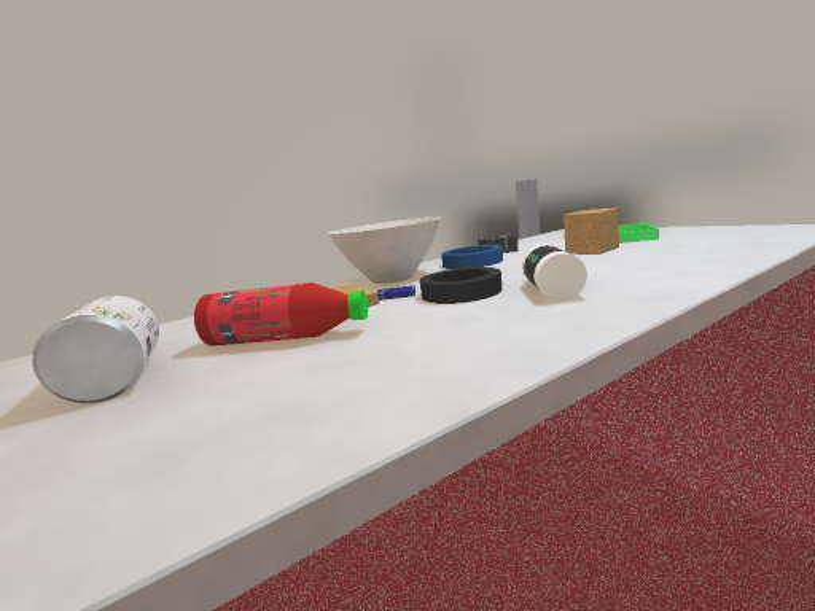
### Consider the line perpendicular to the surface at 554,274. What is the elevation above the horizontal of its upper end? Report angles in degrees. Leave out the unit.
0

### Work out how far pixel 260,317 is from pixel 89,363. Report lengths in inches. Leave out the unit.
5.6

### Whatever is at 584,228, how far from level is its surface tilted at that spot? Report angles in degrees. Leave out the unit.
90

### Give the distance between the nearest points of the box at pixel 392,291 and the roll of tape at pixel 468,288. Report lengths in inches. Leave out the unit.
0.4

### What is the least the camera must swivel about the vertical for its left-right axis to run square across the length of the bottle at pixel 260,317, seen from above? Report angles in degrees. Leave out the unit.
80

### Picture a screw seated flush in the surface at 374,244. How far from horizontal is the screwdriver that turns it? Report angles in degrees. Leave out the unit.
27

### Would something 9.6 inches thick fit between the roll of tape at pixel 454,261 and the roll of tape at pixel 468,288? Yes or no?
No

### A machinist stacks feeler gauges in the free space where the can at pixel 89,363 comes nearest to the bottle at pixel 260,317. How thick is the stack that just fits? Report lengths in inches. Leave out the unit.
1.4

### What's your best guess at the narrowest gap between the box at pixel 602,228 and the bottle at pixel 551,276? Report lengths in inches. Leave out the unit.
6.7

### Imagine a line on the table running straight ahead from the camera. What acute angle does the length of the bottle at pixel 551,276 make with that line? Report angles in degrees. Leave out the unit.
6

